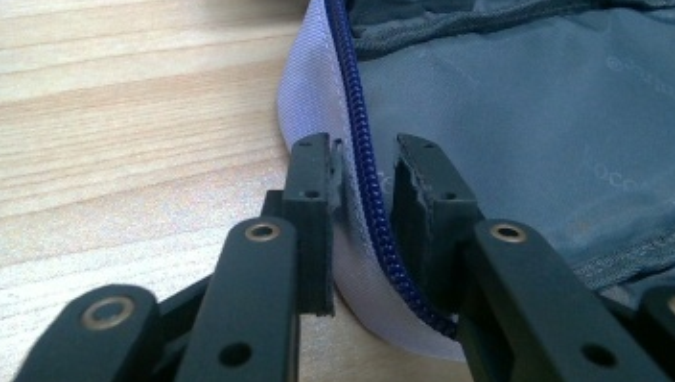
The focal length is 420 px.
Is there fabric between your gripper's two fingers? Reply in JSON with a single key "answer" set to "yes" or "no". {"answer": "yes"}
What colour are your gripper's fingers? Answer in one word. Black
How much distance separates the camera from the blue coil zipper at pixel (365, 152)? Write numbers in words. Eight centimetres.
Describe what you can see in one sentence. Two dark gripper fingers are positioned on either side of the zippered edge of an open fabric bag or pouch with a grey lining, which lies on a light wood-grain surface.
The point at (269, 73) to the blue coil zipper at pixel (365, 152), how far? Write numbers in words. Seven centimetres.
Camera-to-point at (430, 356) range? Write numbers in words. Eleven centimetres.
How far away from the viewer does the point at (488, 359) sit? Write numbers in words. Seven centimetres.
